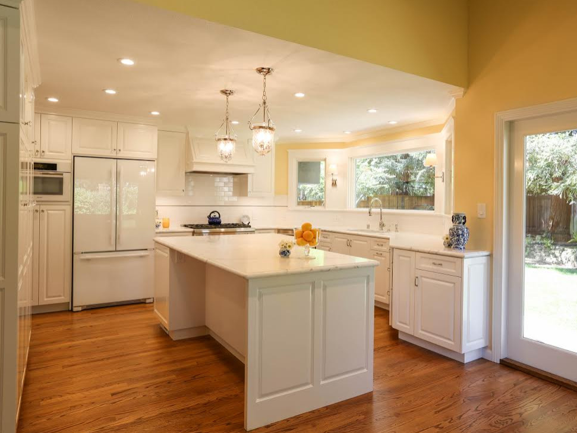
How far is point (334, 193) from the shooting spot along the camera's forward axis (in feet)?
21.7

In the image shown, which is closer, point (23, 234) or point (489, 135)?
point (23, 234)

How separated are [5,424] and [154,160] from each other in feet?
12.1

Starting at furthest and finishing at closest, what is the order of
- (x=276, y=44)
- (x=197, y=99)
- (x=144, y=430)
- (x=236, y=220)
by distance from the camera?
(x=236, y=220), (x=197, y=99), (x=276, y=44), (x=144, y=430)

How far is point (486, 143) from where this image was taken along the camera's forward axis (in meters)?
3.58

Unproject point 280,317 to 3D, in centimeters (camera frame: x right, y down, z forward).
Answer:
(-5, 61, 256)

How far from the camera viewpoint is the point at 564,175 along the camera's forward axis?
3.07 metres

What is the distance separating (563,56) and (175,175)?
462 cm

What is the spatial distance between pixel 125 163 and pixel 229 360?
2.93 meters

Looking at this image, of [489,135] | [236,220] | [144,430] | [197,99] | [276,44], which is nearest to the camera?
[144,430]

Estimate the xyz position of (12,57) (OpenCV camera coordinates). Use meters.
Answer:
(-1.41, -0.81, 2.22)

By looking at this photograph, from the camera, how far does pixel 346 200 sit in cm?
650

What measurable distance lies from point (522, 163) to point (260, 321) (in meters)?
2.46

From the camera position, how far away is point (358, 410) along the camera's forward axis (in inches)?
105

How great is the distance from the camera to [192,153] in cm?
584

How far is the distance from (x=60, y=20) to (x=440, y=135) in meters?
4.02

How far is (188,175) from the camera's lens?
248 inches

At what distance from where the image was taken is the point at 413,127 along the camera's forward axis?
5.42 metres

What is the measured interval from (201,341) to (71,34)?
269cm

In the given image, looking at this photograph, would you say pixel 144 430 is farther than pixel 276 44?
No

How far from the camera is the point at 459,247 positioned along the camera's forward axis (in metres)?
3.57

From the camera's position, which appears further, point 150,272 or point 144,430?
point 150,272

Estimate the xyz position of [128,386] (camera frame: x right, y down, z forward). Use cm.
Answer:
(-113, 120, 303)
